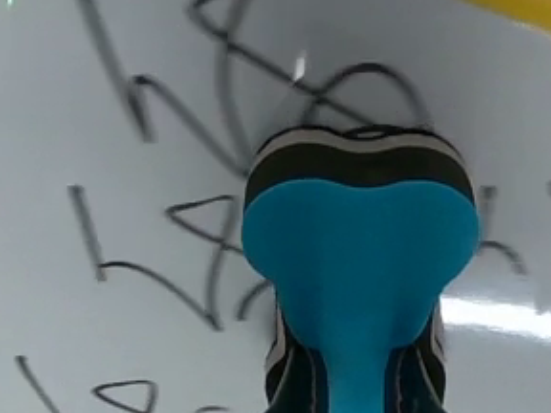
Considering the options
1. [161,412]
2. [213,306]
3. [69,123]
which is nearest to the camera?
[69,123]

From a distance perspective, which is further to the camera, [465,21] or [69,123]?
[69,123]

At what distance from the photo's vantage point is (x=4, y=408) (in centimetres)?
20.8

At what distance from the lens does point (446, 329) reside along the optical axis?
0.540 ft

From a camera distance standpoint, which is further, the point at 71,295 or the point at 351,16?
the point at 71,295

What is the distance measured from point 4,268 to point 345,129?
0.088m

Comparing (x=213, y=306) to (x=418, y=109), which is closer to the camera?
(x=418, y=109)

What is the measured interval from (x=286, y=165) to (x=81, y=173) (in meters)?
0.049

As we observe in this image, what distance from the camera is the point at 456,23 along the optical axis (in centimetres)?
12.5

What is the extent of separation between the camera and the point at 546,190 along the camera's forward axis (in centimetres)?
14.0

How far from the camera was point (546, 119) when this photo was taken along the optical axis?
132 millimetres

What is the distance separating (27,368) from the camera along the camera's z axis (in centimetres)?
19.6

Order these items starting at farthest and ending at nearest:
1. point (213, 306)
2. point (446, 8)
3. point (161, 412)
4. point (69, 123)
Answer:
point (161, 412) → point (213, 306) → point (69, 123) → point (446, 8)

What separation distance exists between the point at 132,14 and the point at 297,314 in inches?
2.37

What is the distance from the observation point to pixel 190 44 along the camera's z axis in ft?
0.448

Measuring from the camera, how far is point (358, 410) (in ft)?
0.454

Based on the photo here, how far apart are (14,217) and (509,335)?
111 millimetres

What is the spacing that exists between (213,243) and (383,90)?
51mm

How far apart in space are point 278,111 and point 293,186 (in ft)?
0.066

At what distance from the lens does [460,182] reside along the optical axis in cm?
12.7

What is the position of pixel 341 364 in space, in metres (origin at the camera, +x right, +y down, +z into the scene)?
(0.013, 0.030, 0.142)

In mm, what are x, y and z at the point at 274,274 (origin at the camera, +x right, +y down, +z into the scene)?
(0, 12, 135)

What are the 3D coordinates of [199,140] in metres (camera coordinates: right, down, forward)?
(-0.014, -0.012, 0.148)
